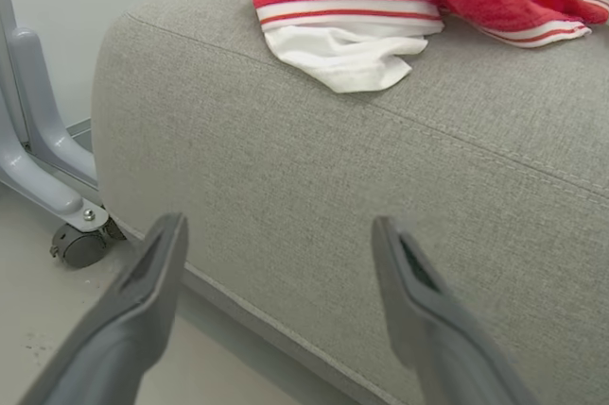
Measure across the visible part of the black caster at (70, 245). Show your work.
Real size ~ 6.2 cm
Edge pixels: (52, 243), (104, 251)
Size in pixels = sqrt((104 - 52)**2 + (251 - 243)**2) = 53 px
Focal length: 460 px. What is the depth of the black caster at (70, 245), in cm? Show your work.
Depth = focal length * real size / size in pixels = 460 * 6.2 / 53 = 53.8 cm
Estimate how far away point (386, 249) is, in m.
0.095
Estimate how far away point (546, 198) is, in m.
0.253
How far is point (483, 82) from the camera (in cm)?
29.3
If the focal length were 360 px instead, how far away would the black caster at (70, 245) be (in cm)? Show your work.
Depth = focal length * real size / size in pixels = 360 * 6.2 / 53 = 42.1 cm
